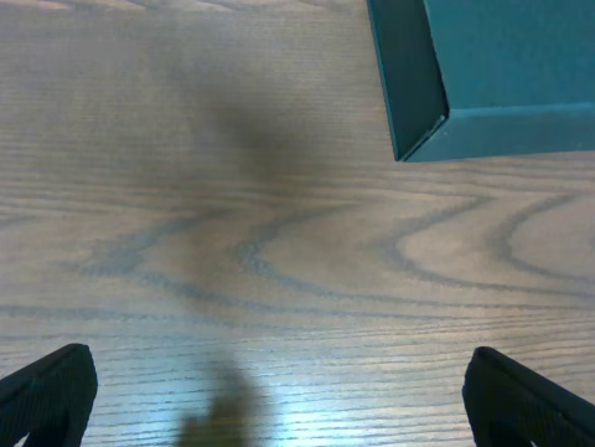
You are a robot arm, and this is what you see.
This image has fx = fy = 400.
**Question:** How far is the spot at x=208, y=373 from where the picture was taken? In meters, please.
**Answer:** Roughly 0.282 m.

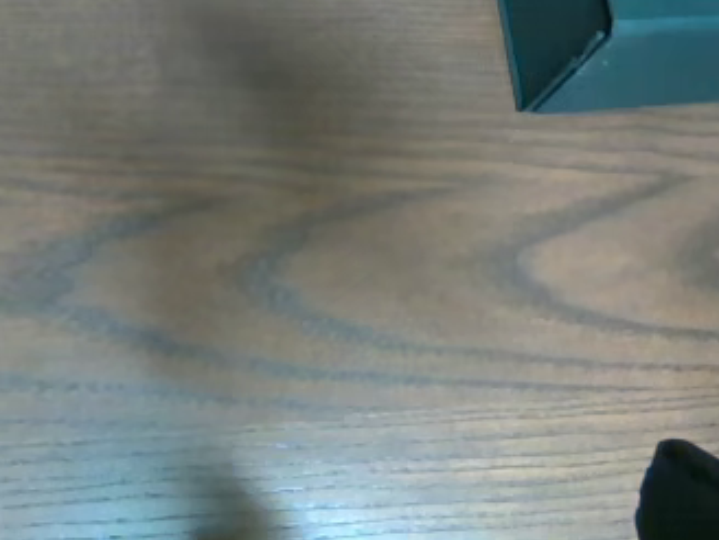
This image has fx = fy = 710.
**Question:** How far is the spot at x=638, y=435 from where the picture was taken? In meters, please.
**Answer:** Roughly 0.321 m.

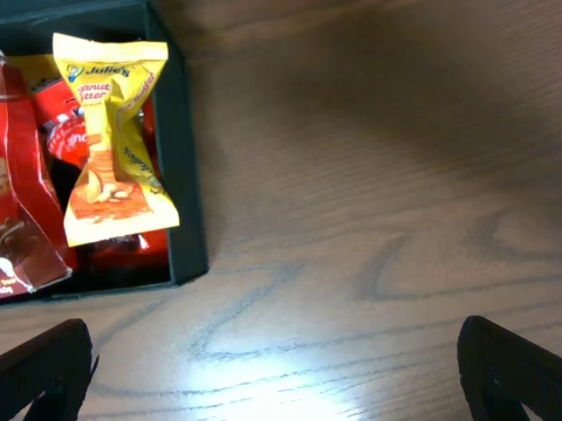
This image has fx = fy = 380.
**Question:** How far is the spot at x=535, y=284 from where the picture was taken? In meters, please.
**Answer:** Roughly 0.291 m.

